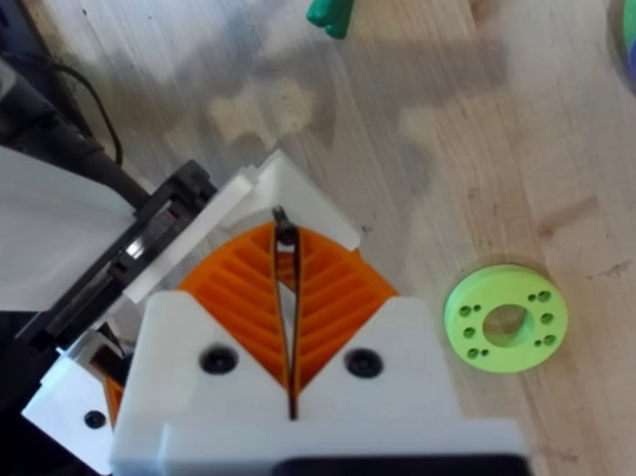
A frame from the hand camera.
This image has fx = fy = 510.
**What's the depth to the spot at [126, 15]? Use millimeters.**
It's about 354 millimeters away.

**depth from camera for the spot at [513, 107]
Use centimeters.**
Approximately 36.7 centimeters.

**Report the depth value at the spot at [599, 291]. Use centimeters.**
Close to 41.0 centimeters.

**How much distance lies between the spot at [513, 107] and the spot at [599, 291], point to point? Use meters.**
I get 0.161 meters.

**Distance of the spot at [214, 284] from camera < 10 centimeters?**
No

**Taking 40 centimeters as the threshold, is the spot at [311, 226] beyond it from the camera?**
No

